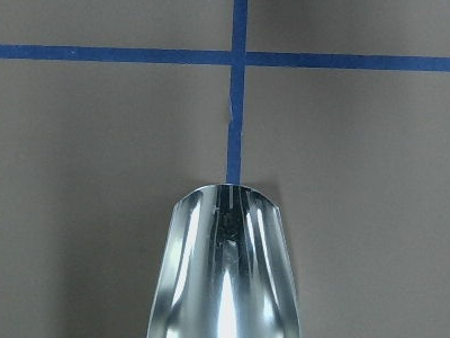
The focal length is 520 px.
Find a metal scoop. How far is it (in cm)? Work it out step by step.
Position in the image: (223, 330)
Opposite edges: (154, 297), (295, 297)
Size in pixels = 295 - 154 = 141 px
Actual size ≈ 9.5 cm
Distance from the camera = focal length · actual size / size in pixels = 520 · 9.5 / 141 = 35.0 cm
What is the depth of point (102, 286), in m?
0.374
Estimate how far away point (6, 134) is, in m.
0.378
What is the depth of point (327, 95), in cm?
37.3
